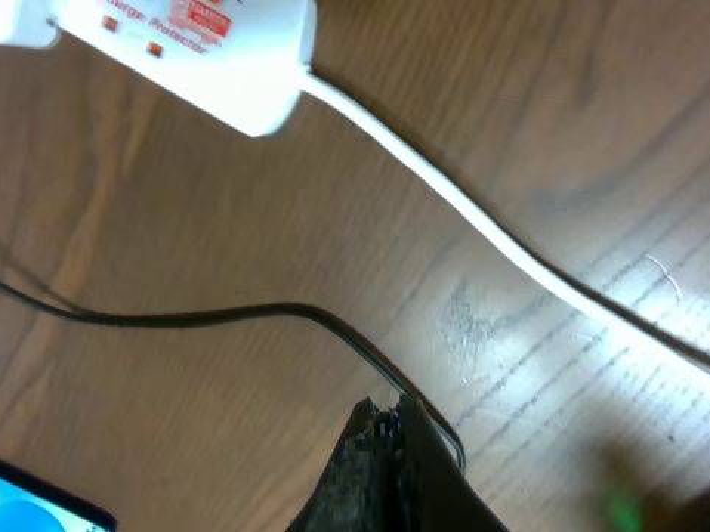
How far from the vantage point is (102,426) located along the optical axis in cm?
32.1

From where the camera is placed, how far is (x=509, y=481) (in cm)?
28.6

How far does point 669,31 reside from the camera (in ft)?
0.653

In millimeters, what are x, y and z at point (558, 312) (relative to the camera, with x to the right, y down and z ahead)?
(107, 24, 248)

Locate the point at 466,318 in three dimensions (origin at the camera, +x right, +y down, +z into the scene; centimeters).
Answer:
(6.0, 2.8, 25.6)

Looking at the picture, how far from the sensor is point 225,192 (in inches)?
10.04

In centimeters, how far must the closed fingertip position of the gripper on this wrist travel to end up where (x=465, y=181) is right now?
16.6

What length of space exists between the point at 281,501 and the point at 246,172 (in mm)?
216

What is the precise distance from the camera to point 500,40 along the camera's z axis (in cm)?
21.1

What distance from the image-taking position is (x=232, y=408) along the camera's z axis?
11.80 inches

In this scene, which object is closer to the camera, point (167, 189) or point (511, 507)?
point (167, 189)

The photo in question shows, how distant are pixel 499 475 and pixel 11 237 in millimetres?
321

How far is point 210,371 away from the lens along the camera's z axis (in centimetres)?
29.3

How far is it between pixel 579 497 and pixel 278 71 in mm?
289

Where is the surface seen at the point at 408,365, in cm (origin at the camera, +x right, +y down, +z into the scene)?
(3.1, 5.6, 27.1)

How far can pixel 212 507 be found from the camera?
330 millimetres

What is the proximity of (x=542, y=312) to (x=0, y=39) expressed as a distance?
0.899 ft

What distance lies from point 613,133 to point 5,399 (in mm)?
399

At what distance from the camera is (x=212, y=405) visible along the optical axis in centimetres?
30.1

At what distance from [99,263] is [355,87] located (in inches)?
6.99

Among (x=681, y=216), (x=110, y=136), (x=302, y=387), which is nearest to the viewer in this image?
(x=681, y=216)

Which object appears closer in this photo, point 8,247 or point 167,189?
point 167,189

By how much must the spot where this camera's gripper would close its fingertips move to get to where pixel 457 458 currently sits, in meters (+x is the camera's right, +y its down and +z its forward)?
(0.059, 0.081, 0.191)

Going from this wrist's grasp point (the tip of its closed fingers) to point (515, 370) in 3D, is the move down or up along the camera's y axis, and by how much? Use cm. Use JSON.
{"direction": "down", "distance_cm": 2.3}

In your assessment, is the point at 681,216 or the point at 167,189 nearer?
the point at 681,216

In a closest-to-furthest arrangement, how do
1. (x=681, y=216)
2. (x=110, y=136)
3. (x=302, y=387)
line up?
(x=681, y=216) < (x=110, y=136) < (x=302, y=387)

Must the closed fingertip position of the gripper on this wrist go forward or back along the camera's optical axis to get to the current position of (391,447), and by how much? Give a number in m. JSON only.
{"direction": "back", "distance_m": 0.018}
